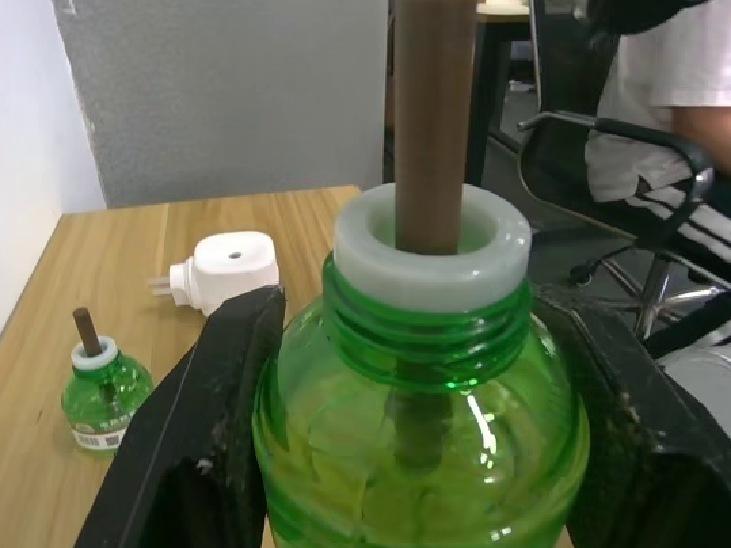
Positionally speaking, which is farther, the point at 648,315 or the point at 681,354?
the point at 648,315

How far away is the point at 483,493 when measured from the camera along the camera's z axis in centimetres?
6.3

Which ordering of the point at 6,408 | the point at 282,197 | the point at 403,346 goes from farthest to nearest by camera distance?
the point at 282,197 > the point at 6,408 > the point at 403,346

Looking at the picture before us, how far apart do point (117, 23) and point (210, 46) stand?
102mm

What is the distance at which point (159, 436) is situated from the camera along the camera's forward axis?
2.37 inches

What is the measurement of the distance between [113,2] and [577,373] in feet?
2.112

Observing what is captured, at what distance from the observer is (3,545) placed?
0.221m

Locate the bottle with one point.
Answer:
(423, 437)

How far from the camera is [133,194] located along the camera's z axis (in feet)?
2.235

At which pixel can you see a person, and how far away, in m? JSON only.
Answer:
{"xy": [681, 86], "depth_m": 0.829}

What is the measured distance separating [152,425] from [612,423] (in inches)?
2.15

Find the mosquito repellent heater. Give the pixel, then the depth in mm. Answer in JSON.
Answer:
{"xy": [225, 271], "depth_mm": 336}

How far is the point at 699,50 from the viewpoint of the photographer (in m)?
0.800

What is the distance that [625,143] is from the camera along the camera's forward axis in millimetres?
929

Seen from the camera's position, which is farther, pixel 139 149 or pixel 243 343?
pixel 139 149

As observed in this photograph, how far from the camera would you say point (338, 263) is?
0.065 m

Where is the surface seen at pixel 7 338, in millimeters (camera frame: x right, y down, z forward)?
(-228, 41, 331)

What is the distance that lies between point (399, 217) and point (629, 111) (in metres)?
0.996

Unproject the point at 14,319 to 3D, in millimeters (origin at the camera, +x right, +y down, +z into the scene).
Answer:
(-235, 30, 347)

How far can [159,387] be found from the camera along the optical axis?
0.066 meters
